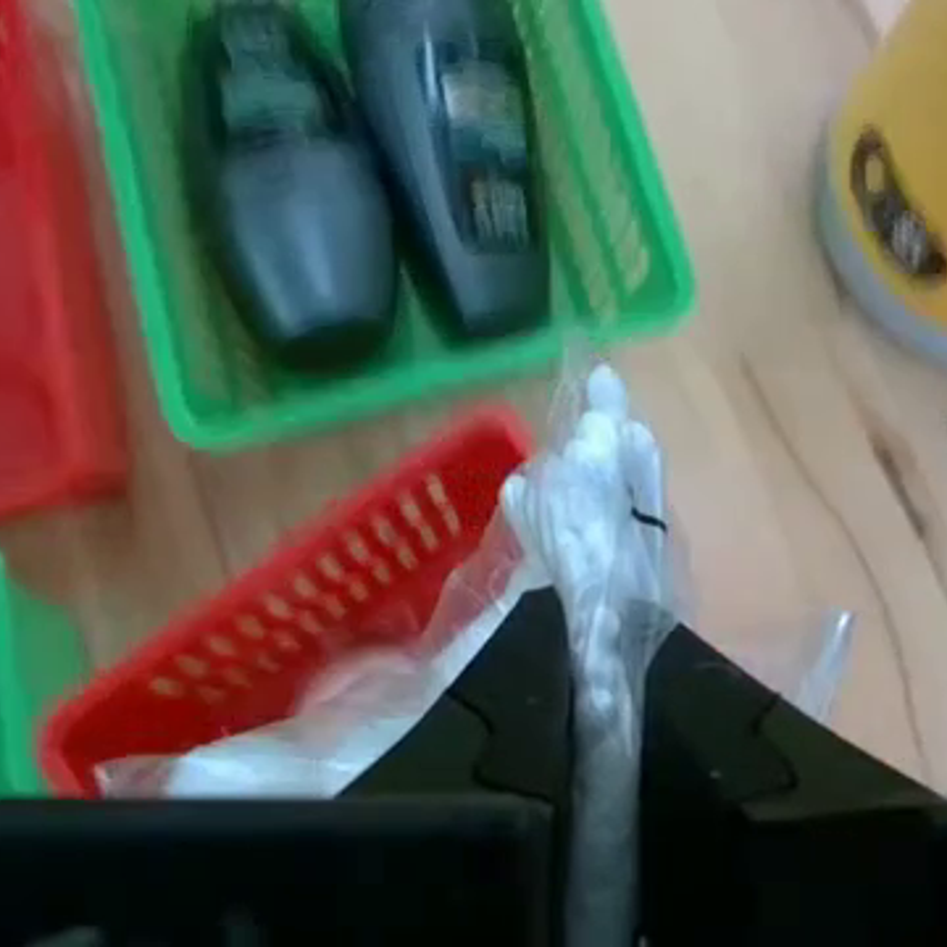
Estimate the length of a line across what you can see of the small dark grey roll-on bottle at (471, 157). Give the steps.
True size ~ 3.7 cm
Endpoints: (390, 174), (534, 145)
Apparent size = sqrt((534 - 390)**2 + (174 - 145)**2) = 147 px
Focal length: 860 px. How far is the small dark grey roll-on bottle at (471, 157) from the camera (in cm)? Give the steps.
Distance from the camera = focal length * true size / apparent size = 860 * 3.7 / 147 = 21.6 cm
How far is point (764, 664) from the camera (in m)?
0.221
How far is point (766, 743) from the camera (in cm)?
6.7
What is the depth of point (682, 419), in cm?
23.6
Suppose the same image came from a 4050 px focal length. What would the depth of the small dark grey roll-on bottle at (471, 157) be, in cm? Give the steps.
Distance from the camera = focal length * true size / apparent size = 4050 * 3.7 / 147 = 101.9 cm
